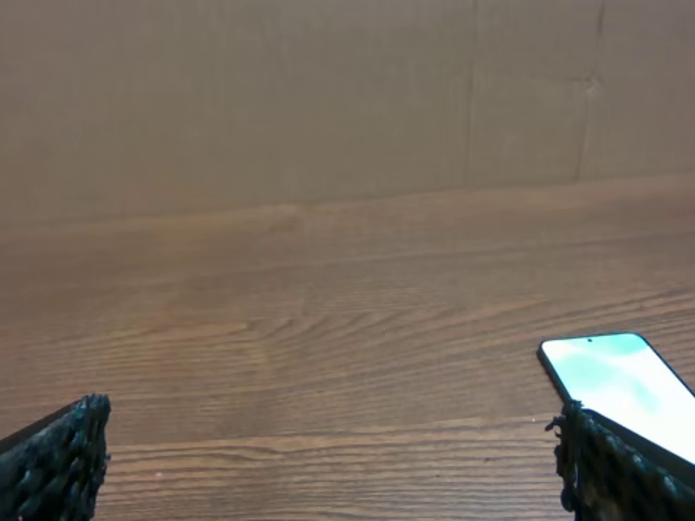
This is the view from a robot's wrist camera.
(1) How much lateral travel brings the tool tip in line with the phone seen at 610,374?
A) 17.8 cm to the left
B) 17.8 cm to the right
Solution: B)
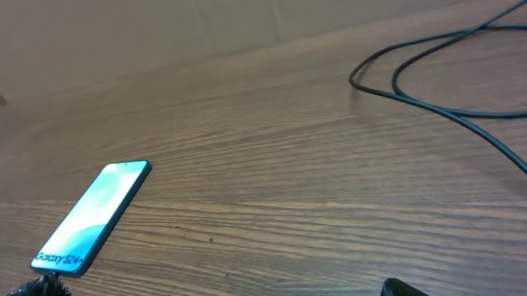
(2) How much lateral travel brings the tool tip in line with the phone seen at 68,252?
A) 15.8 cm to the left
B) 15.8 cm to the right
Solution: A)
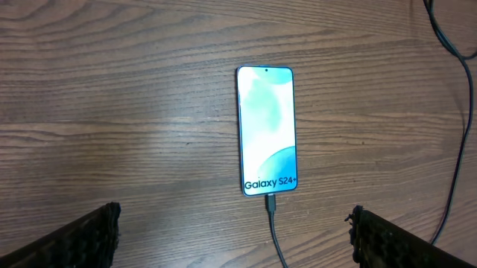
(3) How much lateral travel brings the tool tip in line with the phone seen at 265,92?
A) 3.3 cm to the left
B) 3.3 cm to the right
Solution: B)
